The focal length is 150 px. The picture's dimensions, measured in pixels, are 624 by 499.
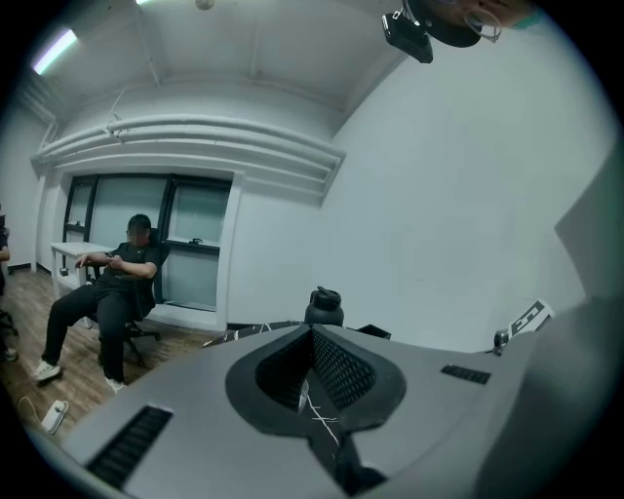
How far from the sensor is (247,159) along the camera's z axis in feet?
4.434

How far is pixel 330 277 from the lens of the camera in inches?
49.15

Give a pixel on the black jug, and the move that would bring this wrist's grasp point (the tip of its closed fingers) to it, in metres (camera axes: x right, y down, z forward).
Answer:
[323, 304], offset (0.027, 0.116, 0.347)

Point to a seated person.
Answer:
(113,284)

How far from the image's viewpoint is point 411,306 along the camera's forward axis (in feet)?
1.754

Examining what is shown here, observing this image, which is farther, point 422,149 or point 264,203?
point 264,203

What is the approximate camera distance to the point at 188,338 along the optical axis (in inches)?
43.14

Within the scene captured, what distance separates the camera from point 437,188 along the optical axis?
0.471 metres

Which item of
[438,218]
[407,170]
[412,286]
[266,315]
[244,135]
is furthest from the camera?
[266,315]

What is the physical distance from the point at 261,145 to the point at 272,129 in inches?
9.63

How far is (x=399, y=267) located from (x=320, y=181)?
137.2cm

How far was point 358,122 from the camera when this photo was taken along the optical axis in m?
1.038

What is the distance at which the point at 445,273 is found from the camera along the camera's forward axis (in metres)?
0.429

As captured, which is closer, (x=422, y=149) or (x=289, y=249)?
(x=422, y=149)

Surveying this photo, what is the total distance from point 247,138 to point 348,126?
3.249 ft

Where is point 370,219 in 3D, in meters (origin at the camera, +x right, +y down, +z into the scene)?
(0.359, -0.196, 0.855)

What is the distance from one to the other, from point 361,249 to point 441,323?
597mm

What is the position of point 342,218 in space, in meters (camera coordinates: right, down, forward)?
(0.248, -0.270, 1.171)

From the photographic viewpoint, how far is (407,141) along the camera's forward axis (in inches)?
23.59
